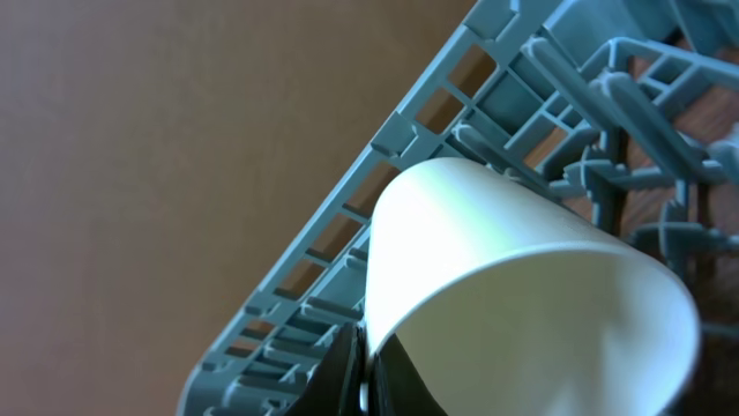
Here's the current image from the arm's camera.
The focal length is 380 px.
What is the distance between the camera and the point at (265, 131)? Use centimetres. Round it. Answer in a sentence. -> The camera is separated from the point at (265, 131) by 31 centimeters.
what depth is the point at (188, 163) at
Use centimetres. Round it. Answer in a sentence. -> The range from the camera to the point at (188, 163) is 31 centimeters.
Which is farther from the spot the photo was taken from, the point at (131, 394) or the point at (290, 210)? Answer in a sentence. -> Between the point at (131, 394) and the point at (290, 210), the one lying at greater depth is the point at (131, 394).
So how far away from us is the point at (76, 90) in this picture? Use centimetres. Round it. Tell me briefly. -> The point at (76, 90) sits 27 centimeters from the camera.
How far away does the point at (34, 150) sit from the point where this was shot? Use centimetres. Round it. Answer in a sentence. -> The camera's distance to the point at (34, 150) comes out to 28 centimeters.
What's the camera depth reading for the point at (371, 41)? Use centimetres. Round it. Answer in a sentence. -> Looking through the camera, the point at (371, 41) is about 29 centimeters away.
